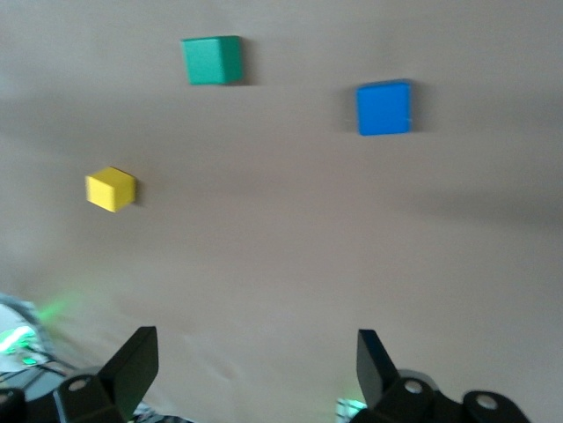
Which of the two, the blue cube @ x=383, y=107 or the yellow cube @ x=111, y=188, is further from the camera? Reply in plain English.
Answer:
Farther: the yellow cube
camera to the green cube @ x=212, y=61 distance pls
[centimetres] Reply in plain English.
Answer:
38.1 centimeters from the camera.
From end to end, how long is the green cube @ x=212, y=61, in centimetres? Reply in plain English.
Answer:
About 7.0 centimeters.
